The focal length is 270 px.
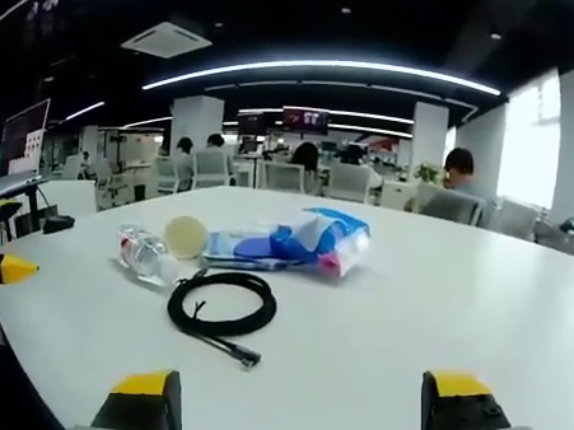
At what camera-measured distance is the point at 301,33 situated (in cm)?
314.9

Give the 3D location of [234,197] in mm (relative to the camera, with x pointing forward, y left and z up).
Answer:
(1041, 204, 70)

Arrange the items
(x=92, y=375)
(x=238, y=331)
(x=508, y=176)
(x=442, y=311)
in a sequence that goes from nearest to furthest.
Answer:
(x=92, y=375) < (x=238, y=331) < (x=442, y=311) < (x=508, y=176)

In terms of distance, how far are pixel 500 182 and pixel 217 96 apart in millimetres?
5582

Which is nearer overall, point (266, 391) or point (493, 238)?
point (266, 391)

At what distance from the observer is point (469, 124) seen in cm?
425.0

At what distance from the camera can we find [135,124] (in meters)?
5.016

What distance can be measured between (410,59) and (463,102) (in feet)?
5.787

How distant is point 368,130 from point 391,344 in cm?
566.3

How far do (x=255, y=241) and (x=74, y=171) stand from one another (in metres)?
2.644

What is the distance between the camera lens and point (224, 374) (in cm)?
19.0

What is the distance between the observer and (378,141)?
5.285 meters

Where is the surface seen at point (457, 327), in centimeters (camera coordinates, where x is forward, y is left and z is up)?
(26.8, -21.9, -13.5)

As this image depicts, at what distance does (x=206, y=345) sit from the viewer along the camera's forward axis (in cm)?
22.4

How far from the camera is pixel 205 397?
16.2 cm

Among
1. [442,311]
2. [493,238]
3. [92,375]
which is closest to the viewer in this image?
[92,375]

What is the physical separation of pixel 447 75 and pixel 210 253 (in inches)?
178.88

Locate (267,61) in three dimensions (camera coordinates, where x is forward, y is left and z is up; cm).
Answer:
(385.8, 30.9, 253.1)

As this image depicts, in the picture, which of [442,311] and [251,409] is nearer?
[251,409]

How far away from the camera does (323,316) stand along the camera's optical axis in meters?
0.293

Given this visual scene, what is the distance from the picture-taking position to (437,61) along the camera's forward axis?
122.46 inches

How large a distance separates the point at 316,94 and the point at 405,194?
133.18 inches
